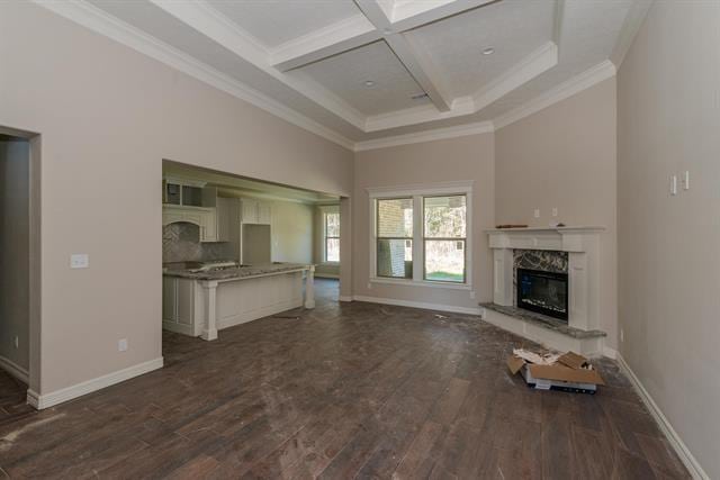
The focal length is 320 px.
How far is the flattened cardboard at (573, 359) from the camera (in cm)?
306.2
